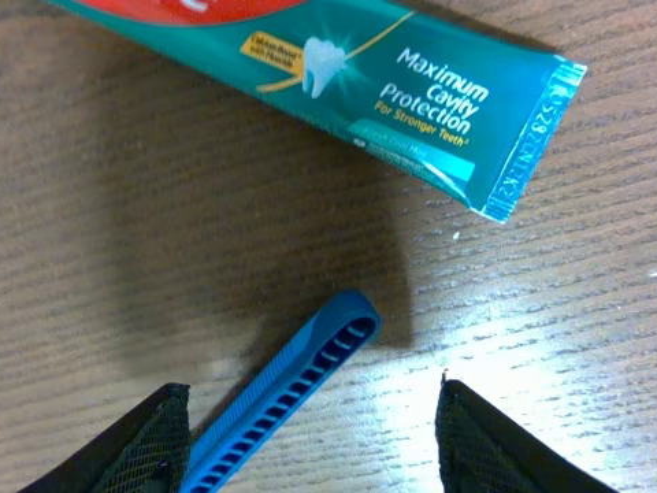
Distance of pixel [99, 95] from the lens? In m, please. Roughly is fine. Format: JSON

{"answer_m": 0.10}

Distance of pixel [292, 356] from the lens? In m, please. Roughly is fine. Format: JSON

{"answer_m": 0.10}

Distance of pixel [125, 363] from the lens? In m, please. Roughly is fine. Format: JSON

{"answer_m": 0.12}

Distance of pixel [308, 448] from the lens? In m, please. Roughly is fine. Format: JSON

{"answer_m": 0.12}

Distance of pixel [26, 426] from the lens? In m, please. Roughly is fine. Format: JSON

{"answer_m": 0.12}

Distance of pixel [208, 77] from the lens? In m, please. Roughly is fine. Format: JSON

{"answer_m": 0.10}

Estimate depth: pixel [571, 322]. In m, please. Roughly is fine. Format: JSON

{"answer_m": 0.11}

